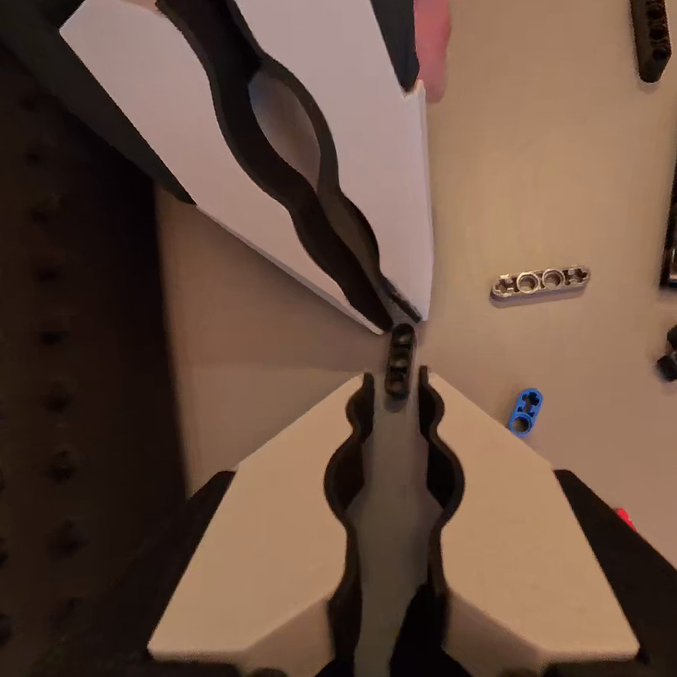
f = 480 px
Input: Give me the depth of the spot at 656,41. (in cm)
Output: 16.9
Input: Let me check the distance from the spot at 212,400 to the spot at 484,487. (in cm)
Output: 11.0
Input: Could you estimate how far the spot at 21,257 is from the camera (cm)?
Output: 17.9
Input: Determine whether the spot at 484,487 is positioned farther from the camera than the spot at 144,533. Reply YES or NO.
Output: NO
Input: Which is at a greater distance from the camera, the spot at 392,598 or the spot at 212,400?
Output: spot at 212,400
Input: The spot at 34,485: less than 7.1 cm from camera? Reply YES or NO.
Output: NO
